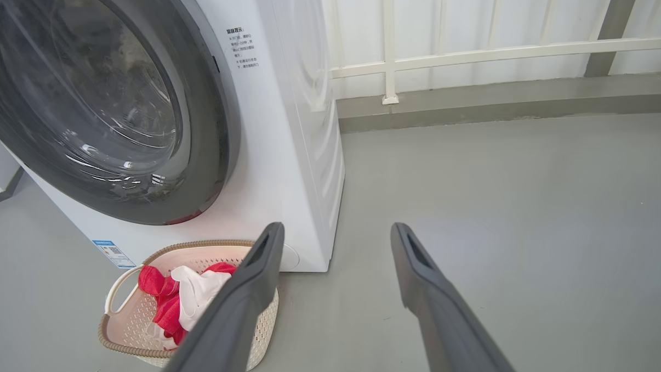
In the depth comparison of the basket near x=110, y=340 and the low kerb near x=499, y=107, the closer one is the basket.
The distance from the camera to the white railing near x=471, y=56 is 1209 millimeters.
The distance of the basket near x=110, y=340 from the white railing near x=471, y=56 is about 1507 millimeters.
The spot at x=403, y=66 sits 1254 millimeters from the camera.
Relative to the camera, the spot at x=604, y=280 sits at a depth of 526 millimeters.
